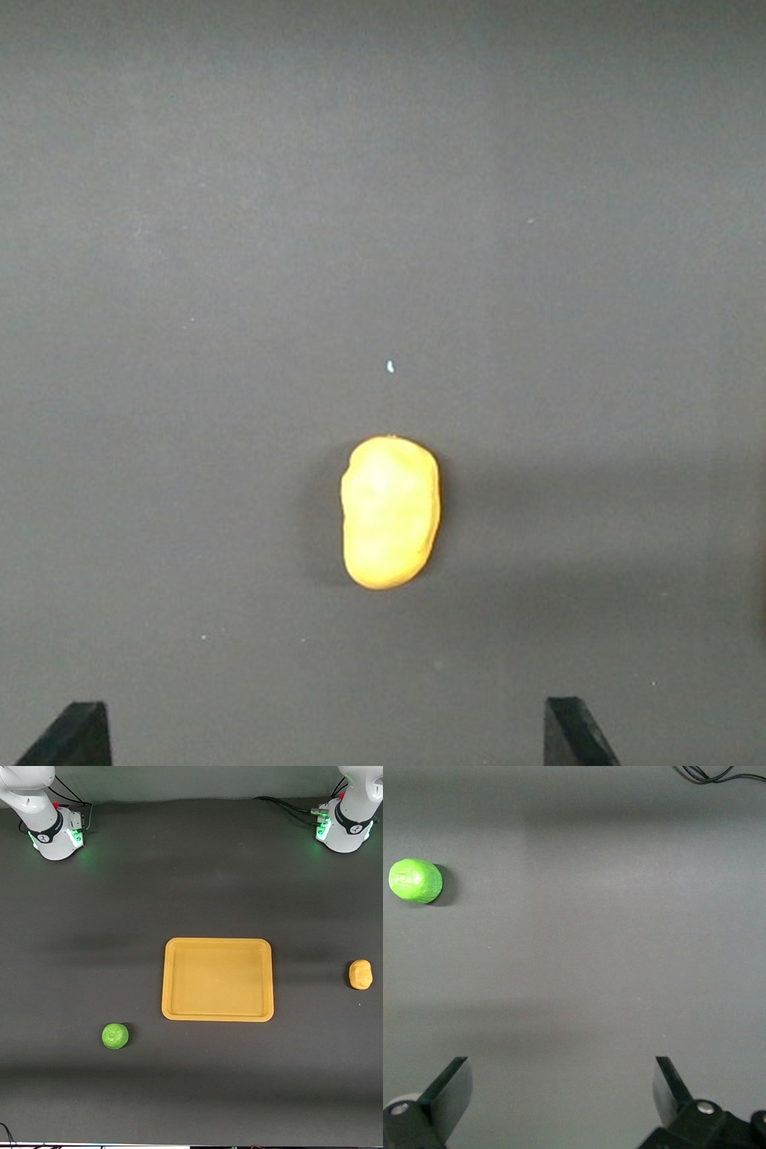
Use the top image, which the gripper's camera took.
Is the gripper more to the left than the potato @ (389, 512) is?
Yes.

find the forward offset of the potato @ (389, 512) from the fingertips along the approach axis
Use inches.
Approximately 10.2 in.

